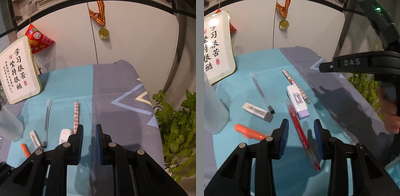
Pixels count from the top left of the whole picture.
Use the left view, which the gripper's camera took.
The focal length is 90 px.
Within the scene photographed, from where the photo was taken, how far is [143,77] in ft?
1.963

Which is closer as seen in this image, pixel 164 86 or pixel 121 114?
pixel 121 114

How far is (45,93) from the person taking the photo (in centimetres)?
28.8

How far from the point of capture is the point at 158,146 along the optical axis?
0.147 metres

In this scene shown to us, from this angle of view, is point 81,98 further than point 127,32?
No

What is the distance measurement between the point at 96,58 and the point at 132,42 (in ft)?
0.801

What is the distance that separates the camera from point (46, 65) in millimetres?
563

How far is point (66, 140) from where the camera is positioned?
16.2 centimetres

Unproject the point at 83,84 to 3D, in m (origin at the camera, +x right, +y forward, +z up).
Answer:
(-0.046, 0.296, 0.044)

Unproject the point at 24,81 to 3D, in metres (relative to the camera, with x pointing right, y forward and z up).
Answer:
(-0.267, 0.257, 0.067)

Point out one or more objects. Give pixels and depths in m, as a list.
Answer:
- red-checked pen (76, 116): 0.210 m

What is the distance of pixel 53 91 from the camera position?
29.1cm

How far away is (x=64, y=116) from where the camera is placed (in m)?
0.220

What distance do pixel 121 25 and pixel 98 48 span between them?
0.190 metres

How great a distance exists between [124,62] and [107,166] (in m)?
0.390

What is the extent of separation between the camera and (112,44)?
45.5 centimetres

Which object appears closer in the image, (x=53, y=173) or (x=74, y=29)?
(x=53, y=173)

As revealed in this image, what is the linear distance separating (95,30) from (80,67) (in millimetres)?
240
